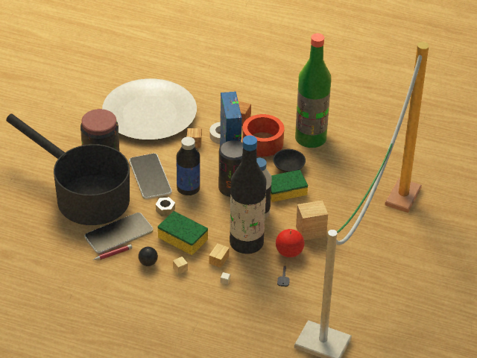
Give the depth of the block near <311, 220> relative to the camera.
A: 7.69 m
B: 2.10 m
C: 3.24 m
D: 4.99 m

C

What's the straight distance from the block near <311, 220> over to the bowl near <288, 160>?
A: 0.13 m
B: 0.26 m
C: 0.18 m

B

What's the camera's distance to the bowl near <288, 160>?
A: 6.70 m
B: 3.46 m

B

